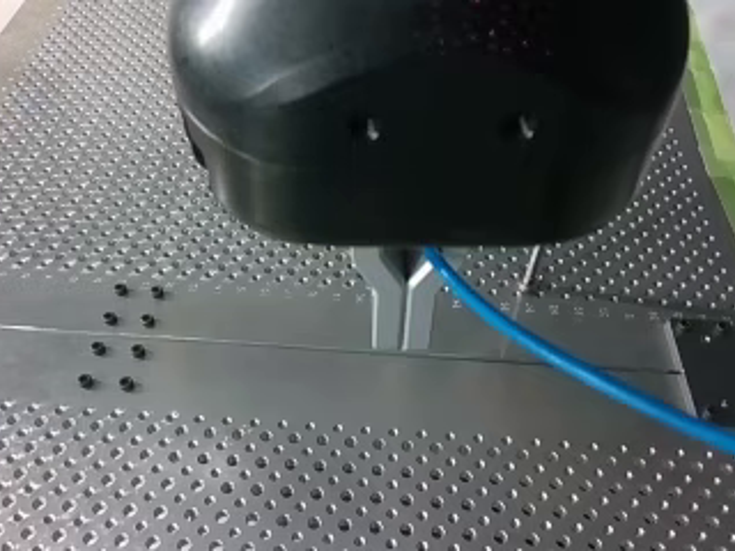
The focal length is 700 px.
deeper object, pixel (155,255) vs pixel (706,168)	Pixel (706,168)
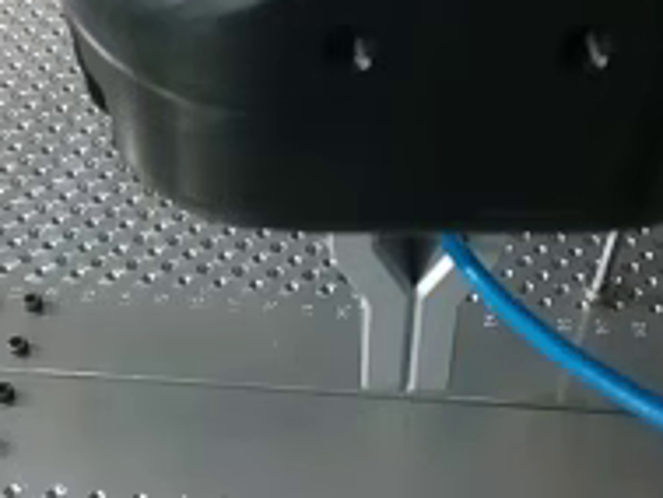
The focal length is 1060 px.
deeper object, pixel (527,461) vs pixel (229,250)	Pixel (229,250)
